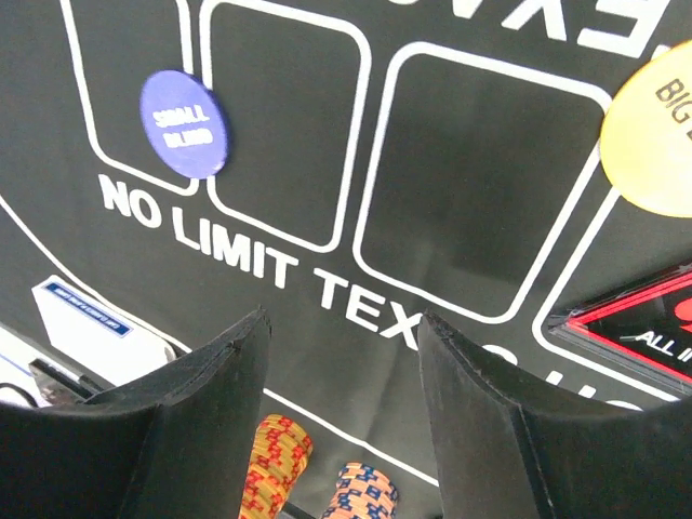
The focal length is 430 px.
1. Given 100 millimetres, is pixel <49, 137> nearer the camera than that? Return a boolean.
False
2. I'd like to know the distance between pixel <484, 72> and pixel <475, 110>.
12 millimetres
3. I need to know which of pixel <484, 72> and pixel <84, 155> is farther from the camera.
Pixel <84, 155>
